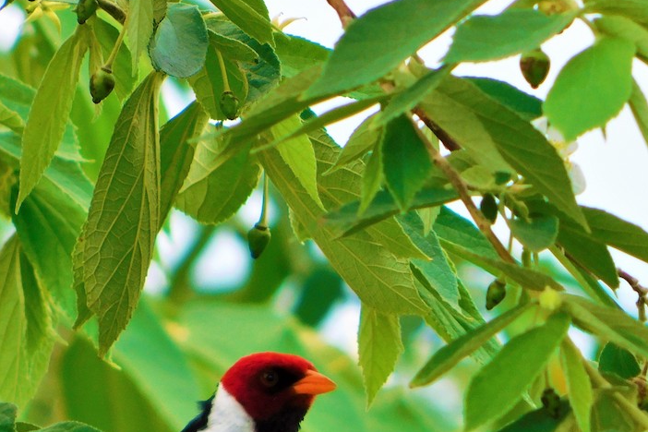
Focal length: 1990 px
Say how far the green leaf at pixel (123, 217) is from the spot at (356, 68). Tell me briefly.
Answer: Just about 0.126 m.
Could you estimate how far the spot at (356, 68) is from the camera? Answer in a sentence.
Answer: It's about 0.449 m away.
What's the camera depth reading for the green leaf at pixel (123, 217)? Tell me briefly.
Answer: Looks like 0.556 m.
What's the straight distance from the spot at (347, 66) over to the spot at (231, 84)? Tell me briefly.
Answer: Best guess: 0.113 m.
the spot at (347, 66) vs the spot at (440, 283), which is further away
Answer in a sentence.
Answer: The spot at (440, 283), it's more distant.
What distance separates the spot at (231, 84) from the camera? Tell me briefly.
Answer: Roughly 0.558 m from the viewpoint.
